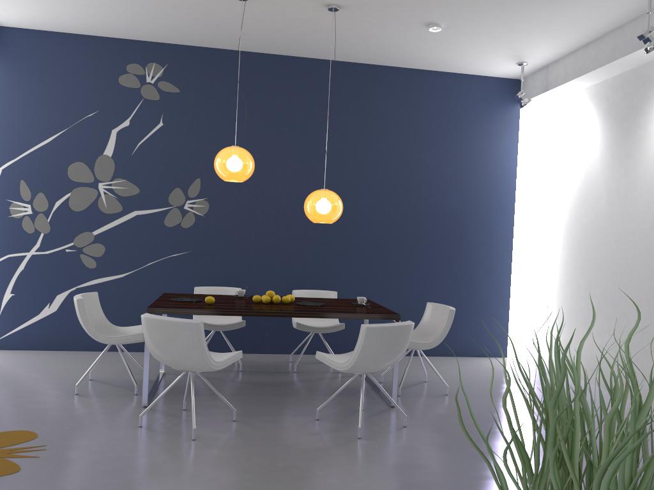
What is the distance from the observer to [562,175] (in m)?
6.63

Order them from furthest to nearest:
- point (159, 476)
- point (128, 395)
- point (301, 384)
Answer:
point (301, 384)
point (128, 395)
point (159, 476)

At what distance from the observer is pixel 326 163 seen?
22.0 feet

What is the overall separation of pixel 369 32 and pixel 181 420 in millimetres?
4078

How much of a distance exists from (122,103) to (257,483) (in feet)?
15.4

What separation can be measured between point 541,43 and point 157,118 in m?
4.21

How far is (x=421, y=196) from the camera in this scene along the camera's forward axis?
6909 mm

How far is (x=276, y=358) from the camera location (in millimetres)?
6406

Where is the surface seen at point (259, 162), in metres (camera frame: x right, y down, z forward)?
(-0.78, -0.96, 6.58)

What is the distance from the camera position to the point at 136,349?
639cm

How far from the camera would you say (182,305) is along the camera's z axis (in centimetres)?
460

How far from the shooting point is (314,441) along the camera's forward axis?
3.87 m

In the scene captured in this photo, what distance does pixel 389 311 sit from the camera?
4.95 meters

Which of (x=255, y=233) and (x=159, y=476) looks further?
(x=255, y=233)

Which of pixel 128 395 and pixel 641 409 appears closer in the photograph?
pixel 641 409

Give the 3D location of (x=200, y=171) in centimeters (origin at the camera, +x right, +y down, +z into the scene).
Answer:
(-145, -84, 647)

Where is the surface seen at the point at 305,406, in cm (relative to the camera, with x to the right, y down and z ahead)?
(-18, 133, 465)

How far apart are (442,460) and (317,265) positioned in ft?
11.1

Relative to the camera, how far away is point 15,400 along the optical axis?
443 cm

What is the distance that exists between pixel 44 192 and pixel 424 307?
455cm

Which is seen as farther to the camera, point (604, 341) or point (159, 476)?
point (604, 341)

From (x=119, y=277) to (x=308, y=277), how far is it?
2136 mm

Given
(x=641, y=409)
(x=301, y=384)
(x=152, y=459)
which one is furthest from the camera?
(x=301, y=384)
